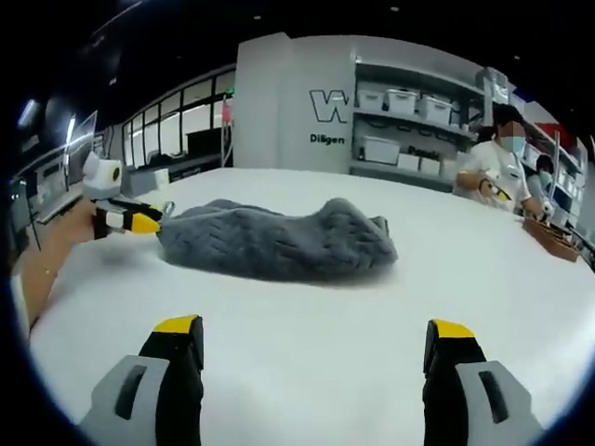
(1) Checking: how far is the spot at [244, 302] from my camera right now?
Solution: 0.20 m
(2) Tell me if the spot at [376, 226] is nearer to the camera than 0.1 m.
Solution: No
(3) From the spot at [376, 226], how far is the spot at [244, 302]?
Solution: 0.18 m
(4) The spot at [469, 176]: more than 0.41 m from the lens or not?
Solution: Yes
